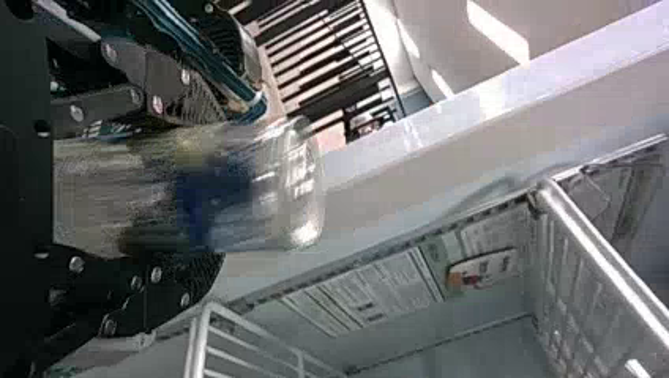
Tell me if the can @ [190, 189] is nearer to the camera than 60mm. No
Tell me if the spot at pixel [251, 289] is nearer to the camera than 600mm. Yes
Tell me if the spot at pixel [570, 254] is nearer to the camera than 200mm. No
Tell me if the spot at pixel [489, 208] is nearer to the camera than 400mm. Yes
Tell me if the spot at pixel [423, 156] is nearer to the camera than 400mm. Yes
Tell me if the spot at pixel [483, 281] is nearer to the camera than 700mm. Yes
